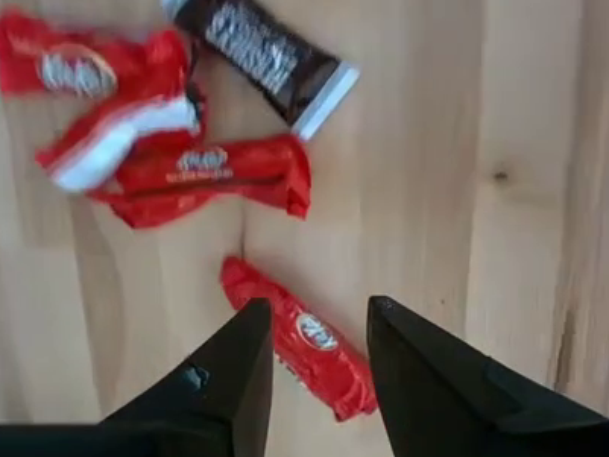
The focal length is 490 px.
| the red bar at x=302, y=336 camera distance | 200 millimetres |
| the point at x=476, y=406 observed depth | 64 millimetres |
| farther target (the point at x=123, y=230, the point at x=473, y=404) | the point at x=123, y=230 |
